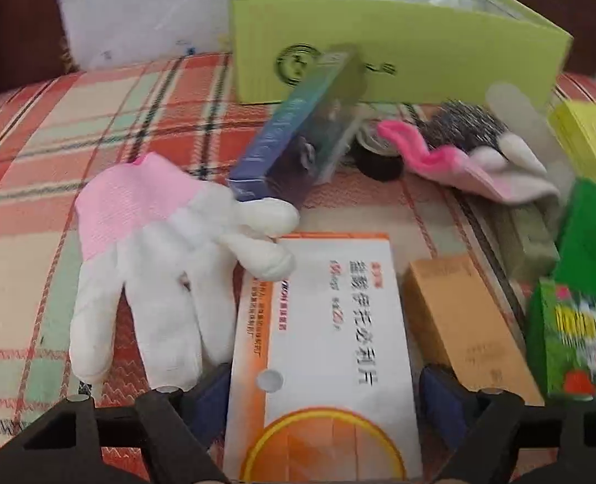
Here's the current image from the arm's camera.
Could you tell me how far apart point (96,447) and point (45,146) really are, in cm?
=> 29.2 cm
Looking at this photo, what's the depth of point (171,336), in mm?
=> About 151 mm.
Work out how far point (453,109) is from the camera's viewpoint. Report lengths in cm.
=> Roughly 21.9 cm.
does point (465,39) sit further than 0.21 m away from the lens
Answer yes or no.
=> Yes.
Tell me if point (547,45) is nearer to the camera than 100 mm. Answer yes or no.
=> No.
